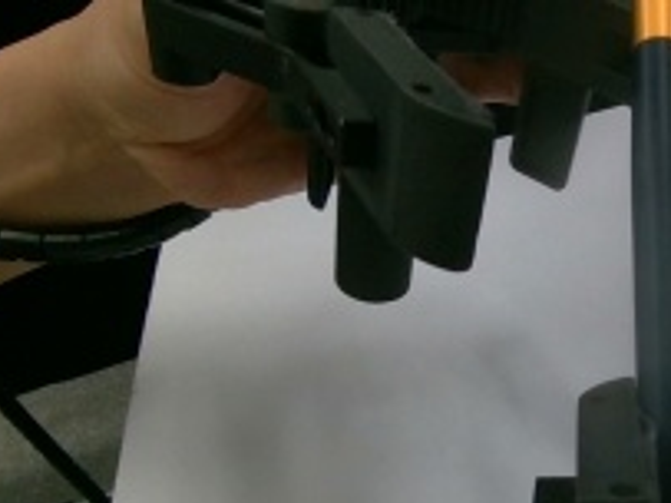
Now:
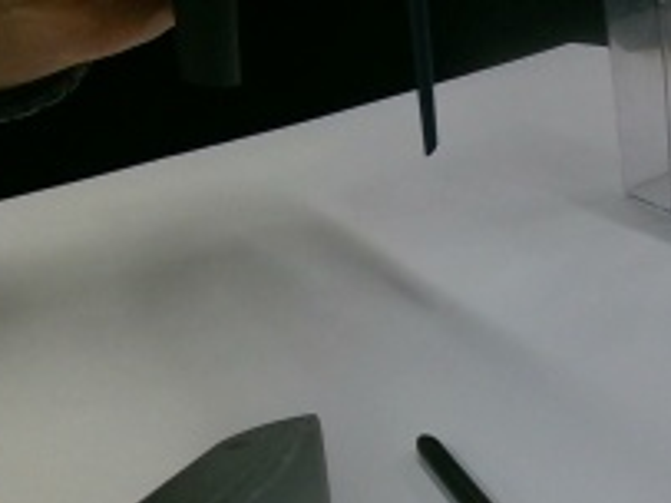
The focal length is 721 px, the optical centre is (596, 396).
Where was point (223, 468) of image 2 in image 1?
on the gripper
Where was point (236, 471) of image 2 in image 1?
on the gripper
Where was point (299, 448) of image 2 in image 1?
on the gripper
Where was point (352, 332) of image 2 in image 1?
out of view
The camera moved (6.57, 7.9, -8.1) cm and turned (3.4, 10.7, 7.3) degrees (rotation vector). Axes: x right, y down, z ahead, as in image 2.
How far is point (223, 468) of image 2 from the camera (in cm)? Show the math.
In image 1: it moves with the camera, so can't triangulate
Depth ~ 6.7 cm
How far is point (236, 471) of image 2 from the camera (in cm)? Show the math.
In image 1: it moves with the camera, so can't triangulate
Depth ~ 6.5 cm
